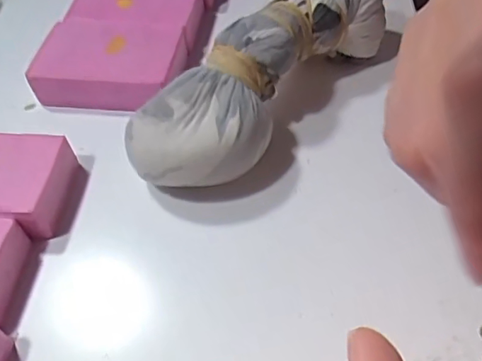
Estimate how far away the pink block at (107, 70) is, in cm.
27.2
